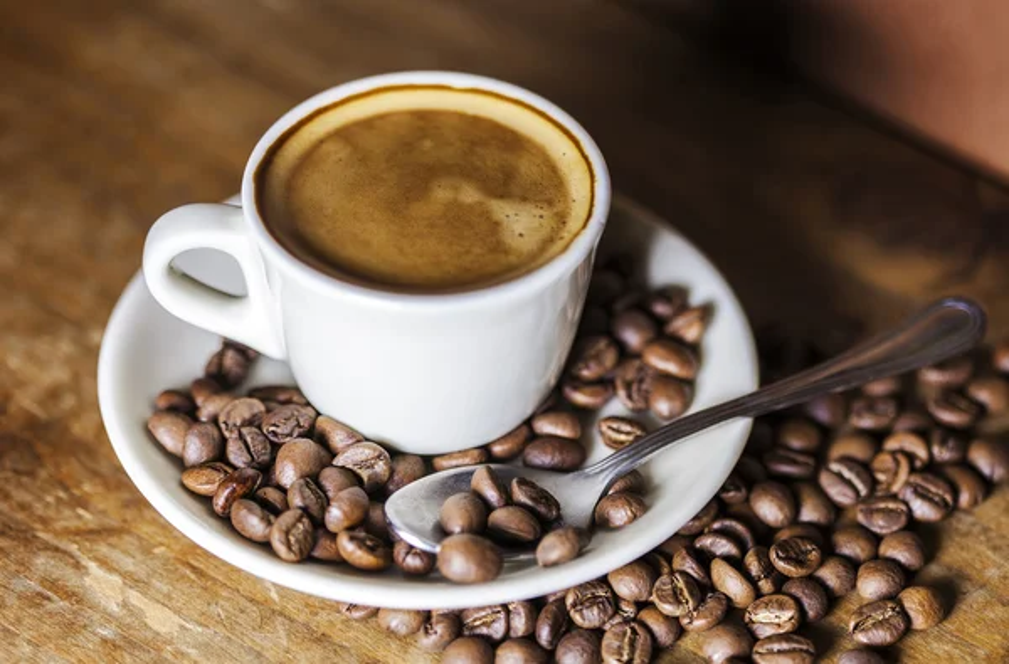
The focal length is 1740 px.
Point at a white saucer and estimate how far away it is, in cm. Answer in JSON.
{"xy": [673, 476], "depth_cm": 32.7}
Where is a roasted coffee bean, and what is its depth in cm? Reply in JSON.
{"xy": [554, 454], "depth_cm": 33.1}
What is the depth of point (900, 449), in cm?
35.8
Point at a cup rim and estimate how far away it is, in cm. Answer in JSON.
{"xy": [433, 300], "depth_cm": 29.5}
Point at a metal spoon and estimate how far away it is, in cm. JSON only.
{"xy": [809, 384], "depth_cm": 34.2}
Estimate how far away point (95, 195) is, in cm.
40.3
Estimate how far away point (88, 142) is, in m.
0.415
